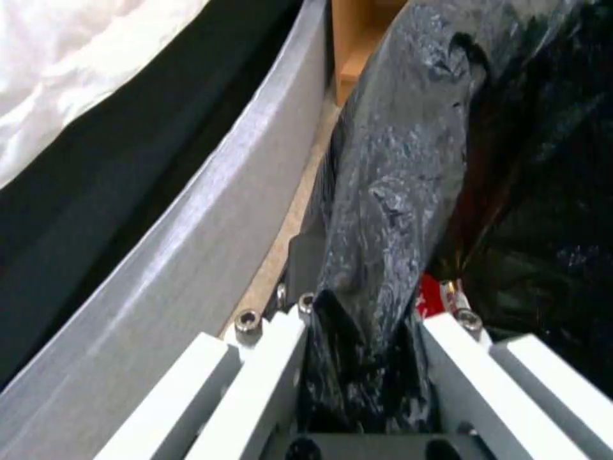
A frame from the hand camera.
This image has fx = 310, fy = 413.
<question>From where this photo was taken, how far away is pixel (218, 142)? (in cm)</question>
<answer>46.2 cm</answer>
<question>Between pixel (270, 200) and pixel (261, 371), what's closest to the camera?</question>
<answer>pixel (261, 371)</answer>
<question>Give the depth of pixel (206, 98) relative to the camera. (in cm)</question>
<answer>43.2 cm</answer>
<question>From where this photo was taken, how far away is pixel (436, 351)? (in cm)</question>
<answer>8.1 cm</answer>
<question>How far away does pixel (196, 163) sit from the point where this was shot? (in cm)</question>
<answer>43.1 cm</answer>
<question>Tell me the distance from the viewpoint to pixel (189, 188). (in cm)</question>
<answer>41.8 cm</answer>
